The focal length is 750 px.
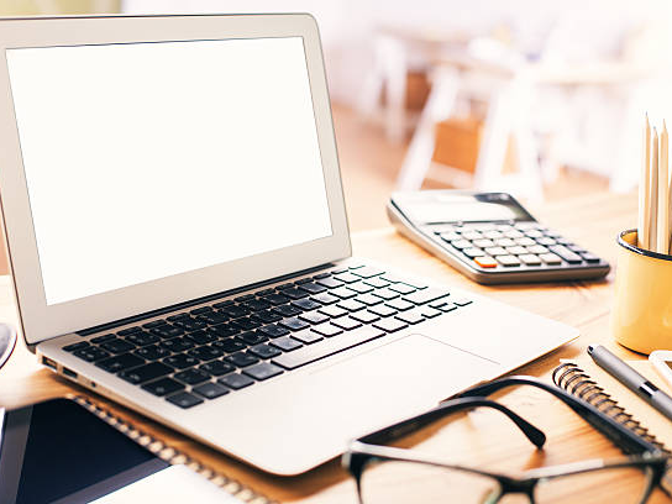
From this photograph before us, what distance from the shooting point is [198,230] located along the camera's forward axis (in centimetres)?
71

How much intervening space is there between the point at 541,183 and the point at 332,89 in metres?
2.62

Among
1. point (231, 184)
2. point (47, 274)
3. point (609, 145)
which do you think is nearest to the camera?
point (47, 274)

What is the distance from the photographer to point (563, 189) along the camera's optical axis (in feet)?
13.2

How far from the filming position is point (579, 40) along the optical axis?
449 cm

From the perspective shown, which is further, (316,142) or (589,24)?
(589,24)

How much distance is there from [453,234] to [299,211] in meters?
0.23

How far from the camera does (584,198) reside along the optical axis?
1219 millimetres

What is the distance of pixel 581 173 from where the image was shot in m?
4.40

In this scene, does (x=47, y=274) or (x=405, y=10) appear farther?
(x=405, y=10)

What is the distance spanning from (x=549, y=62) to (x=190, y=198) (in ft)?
10.9

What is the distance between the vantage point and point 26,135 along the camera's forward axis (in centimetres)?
59

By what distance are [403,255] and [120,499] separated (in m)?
0.51

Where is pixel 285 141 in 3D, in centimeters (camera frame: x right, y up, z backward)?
(-5, 12, -79)

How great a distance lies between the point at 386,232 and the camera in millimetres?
1024

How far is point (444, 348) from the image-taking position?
63 cm

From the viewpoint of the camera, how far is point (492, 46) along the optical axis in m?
4.10

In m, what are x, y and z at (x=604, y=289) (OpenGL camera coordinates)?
(0.30, -0.04, -0.85)

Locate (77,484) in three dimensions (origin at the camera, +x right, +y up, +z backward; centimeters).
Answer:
(-22, -19, -63)

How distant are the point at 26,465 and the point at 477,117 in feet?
13.4

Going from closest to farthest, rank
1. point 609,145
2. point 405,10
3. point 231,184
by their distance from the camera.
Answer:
point 231,184 < point 609,145 < point 405,10

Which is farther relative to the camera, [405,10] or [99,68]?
[405,10]

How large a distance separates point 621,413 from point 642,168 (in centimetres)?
22
